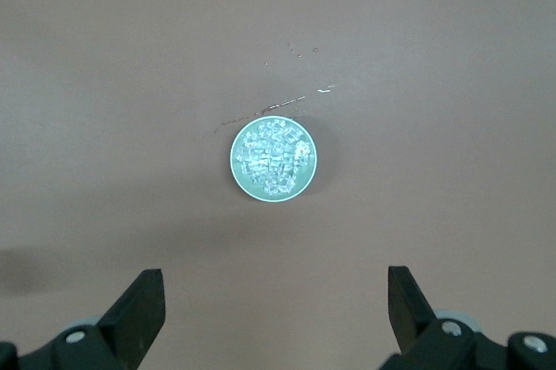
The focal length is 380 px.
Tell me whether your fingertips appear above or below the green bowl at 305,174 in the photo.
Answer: below
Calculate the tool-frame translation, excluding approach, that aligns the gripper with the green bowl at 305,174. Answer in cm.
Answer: 2.0 cm right and 5.2 cm down
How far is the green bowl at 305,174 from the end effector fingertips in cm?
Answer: roughly 44.3 cm
